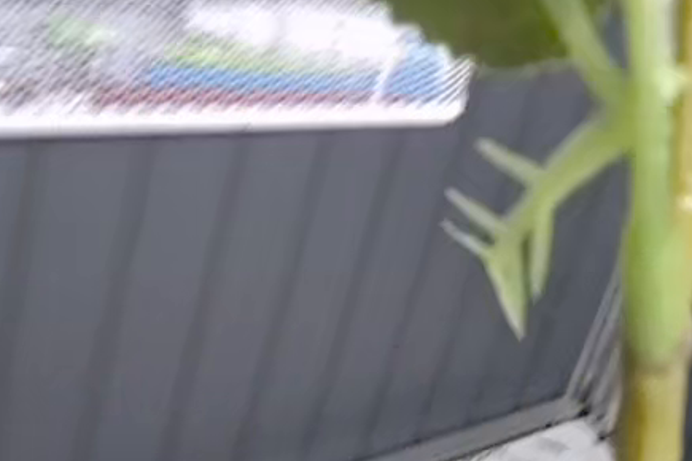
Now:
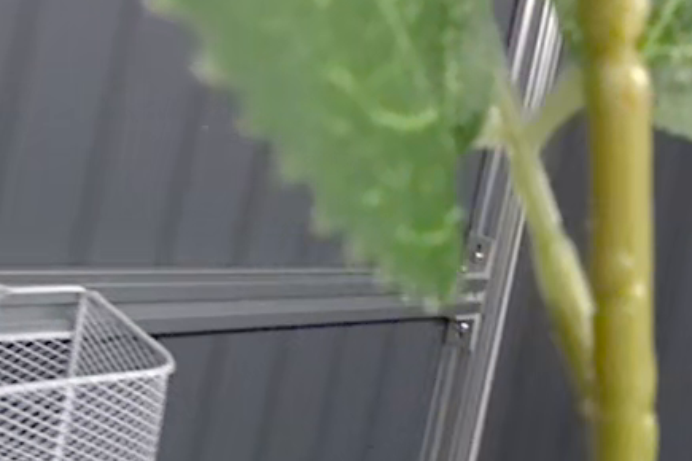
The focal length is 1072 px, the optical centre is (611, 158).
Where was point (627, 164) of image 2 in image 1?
moved
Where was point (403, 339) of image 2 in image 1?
out of view
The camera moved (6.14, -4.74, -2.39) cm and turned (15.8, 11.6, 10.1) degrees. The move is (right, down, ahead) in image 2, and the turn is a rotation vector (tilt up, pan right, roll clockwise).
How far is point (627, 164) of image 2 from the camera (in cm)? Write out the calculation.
Match in image 1: it moved, so can't triangulate
Depth by eye ≈ 7.8 cm
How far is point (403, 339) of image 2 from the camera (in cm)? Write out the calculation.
Match in image 1: out of view, so can't triangulate
Depth by eye ≈ 86.7 cm
